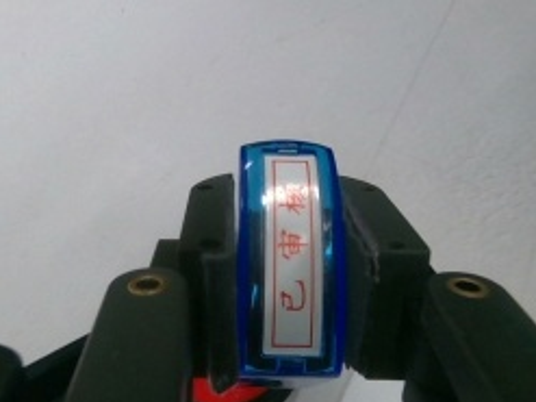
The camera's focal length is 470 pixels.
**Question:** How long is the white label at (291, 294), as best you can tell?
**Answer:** Approximately 4.4 centimeters.

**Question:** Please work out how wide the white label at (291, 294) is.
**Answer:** Approximately 1.1 centimeters.

